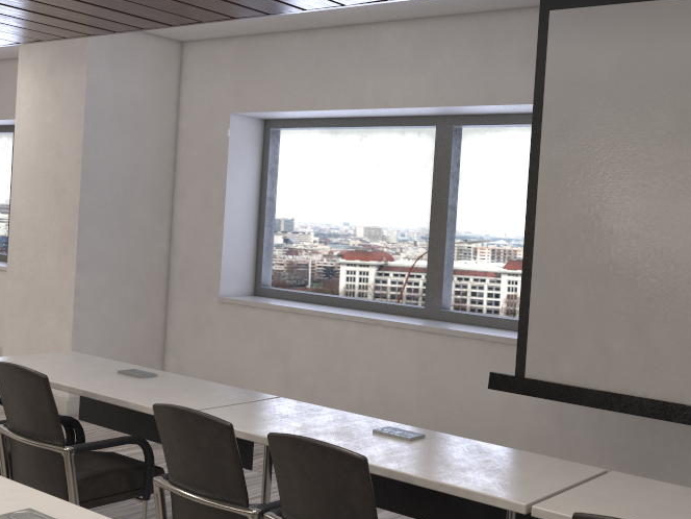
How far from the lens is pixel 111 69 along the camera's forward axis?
7040 millimetres

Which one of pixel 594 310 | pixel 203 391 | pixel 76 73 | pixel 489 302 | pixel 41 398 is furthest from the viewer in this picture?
pixel 76 73

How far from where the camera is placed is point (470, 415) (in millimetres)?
5771

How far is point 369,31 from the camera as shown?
20.7ft

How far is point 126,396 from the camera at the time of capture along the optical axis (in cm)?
387

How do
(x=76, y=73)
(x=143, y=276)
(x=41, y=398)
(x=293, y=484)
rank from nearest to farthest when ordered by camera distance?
(x=293, y=484)
(x=41, y=398)
(x=76, y=73)
(x=143, y=276)

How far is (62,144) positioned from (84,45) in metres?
0.76

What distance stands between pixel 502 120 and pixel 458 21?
2.33 ft

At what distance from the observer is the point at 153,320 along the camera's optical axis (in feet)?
24.7

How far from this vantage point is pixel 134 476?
3867 mm

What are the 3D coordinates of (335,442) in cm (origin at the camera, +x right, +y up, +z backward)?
(-3, -64, -327)

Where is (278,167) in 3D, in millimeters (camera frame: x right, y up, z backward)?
(-535, 738, -7428)

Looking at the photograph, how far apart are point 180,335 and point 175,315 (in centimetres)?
17

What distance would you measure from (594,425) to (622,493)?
2.52 meters

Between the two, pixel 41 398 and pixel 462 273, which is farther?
pixel 462 273

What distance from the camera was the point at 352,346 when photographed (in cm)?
638

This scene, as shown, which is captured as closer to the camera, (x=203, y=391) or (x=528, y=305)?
(x=203, y=391)

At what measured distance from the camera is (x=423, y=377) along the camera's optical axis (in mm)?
6004

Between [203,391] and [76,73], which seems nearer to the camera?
[203,391]

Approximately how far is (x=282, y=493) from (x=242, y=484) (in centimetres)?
17

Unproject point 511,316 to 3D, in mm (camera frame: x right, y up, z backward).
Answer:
(1100, -376, -6070)

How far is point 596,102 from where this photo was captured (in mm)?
4575

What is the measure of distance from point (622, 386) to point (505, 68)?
2170 mm
